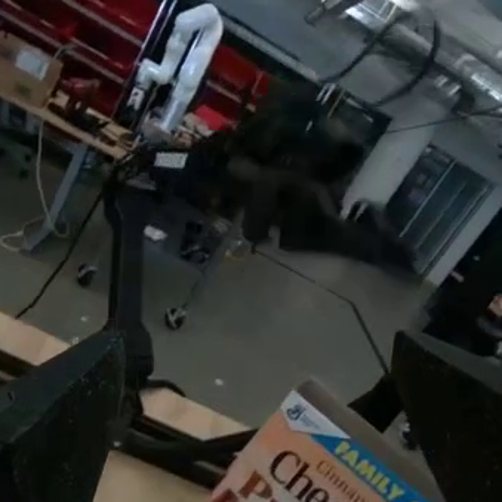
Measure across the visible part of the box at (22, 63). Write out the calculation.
Actual span ≈ 27.9 cm
Endpoints: (12, 96), (29, 44)
Span in the image = √((29 - 12)² + (96 - 44)²) = 55 px
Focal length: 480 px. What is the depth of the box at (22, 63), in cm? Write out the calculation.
Depth = focal length × actual span / span in the image = 480 × 27.9 / 55 = 243.5 cm
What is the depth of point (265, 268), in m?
4.856
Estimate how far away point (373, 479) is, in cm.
44.3
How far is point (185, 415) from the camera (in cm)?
85.5
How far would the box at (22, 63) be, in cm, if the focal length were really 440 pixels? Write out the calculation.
Depth = focal length × actual span / span in the image = 440 × 27.9 / 55 = 223.2 cm
